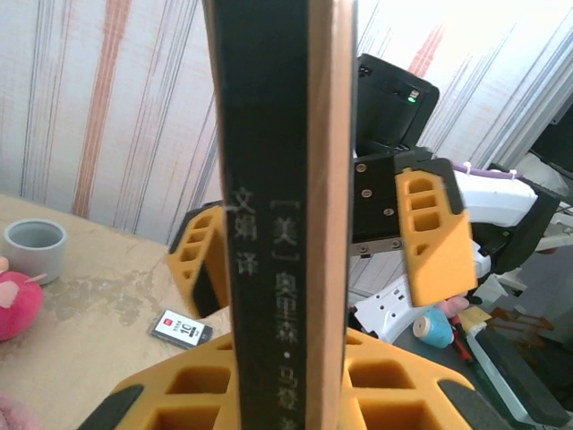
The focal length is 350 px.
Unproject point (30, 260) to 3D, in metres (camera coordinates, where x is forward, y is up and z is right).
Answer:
(0.481, -0.062, -0.349)

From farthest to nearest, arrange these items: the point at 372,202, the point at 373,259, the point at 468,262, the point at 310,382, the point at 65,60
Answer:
1. the point at 373,259
2. the point at 65,60
3. the point at 372,202
4. the point at 468,262
5. the point at 310,382

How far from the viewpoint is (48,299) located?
508mm

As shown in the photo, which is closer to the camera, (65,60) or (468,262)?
(468,262)

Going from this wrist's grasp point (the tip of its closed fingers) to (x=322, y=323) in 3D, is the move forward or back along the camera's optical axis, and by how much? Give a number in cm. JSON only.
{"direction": "back", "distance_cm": 3.3}

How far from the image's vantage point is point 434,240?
0.11m

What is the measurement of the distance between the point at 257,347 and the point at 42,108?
30.88 inches

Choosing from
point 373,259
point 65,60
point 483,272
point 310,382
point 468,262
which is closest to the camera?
point 310,382

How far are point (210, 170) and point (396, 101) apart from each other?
1.788 feet

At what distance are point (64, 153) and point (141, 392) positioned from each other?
2.563 ft

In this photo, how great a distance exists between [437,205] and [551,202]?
374mm

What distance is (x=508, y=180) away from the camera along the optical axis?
16.49 inches

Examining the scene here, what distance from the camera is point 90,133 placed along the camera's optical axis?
2.248 feet

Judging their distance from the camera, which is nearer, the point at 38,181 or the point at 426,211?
the point at 426,211

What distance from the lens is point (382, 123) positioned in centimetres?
23.2

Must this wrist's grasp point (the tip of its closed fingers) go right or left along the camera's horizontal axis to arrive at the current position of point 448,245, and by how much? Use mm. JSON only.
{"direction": "right", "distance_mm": 52}

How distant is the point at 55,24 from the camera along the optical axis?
0.59 meters

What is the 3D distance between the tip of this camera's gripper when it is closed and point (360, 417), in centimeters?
4.1

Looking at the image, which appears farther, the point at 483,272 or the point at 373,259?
the point at 373,259

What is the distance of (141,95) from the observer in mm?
653

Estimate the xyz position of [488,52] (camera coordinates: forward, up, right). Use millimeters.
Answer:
(631, 295, 372)

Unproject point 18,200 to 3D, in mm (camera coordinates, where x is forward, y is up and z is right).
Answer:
(664, 28, -507)

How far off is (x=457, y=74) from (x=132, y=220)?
724mm

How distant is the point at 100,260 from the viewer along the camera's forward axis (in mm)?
616

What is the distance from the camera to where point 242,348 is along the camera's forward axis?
0.06m

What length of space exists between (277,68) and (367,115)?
192mm

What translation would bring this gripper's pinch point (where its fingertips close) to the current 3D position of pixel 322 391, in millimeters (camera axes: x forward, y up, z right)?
(-30, 3, 5)
